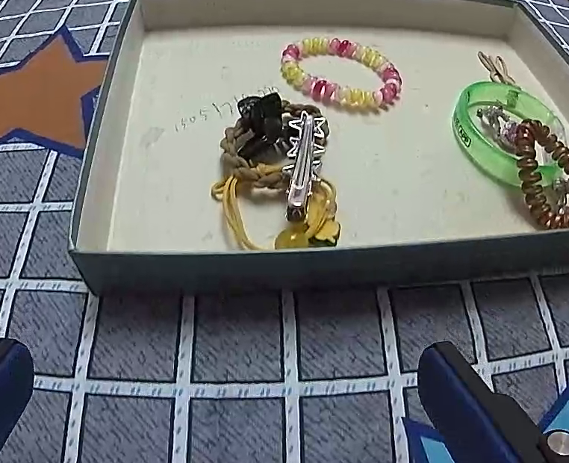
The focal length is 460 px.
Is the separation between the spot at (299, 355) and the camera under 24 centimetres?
yes
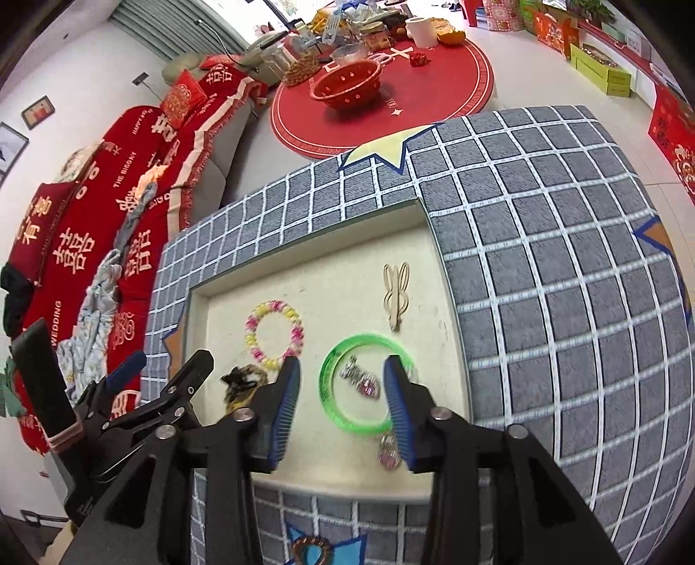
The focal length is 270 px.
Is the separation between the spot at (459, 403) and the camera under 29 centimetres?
yes
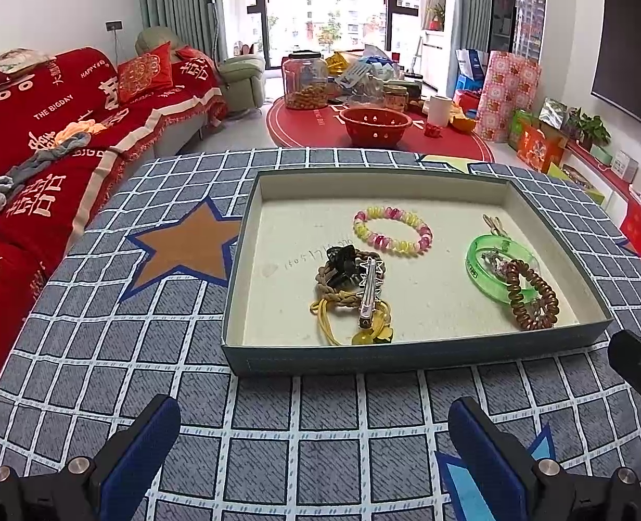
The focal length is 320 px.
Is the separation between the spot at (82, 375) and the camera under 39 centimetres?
yes
